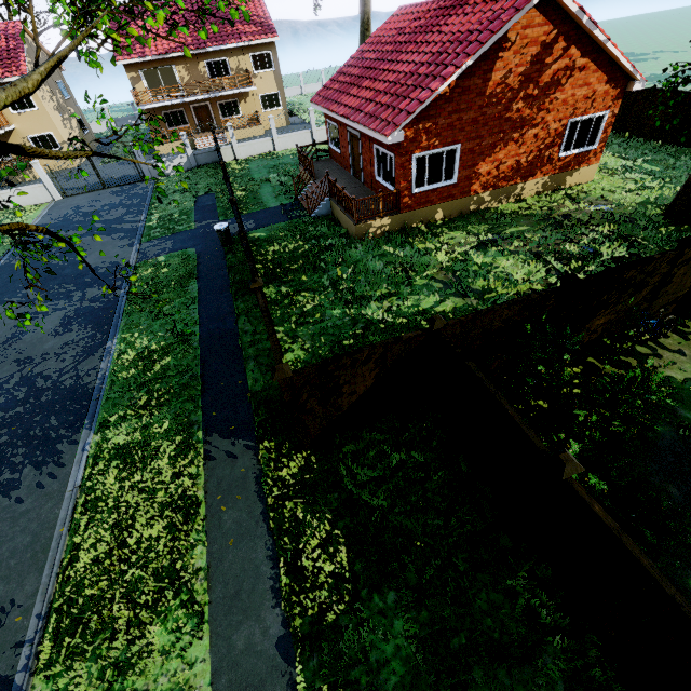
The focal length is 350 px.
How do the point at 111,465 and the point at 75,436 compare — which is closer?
the point at 111,465

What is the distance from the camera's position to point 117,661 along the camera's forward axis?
212 inches

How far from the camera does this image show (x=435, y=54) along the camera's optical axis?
12516 millimetres

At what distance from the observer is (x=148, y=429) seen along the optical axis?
8.60 meters

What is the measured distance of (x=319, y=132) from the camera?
27.5m

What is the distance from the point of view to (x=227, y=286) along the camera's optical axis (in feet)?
43.2

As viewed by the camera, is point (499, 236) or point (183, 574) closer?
point (183, 574)

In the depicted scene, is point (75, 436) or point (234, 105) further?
point (234, 105)

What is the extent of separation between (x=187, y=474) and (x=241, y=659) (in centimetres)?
352

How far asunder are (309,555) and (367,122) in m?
14.2

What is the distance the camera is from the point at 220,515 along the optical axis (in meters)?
6.84

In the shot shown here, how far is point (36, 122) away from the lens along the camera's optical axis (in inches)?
1149

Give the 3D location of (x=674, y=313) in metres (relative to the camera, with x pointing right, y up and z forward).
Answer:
(8.85, 0.86, 9.30)

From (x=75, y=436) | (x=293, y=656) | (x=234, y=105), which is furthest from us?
(x=234, y=105)

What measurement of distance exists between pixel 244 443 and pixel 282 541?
2.42m

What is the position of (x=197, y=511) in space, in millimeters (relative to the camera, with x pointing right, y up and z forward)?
(-2996, -3345, 6973)

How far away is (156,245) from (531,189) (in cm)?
1782

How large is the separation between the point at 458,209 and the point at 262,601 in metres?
15.1

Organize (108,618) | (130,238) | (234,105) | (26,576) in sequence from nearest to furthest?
(108,618)
(26,576)
(130,238)
(234,105)

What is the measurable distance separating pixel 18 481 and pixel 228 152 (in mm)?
25659

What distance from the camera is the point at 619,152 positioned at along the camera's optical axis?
1859 centimetres

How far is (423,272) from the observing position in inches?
481

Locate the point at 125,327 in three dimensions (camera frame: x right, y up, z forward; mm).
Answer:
(-7661, 621, 12047)
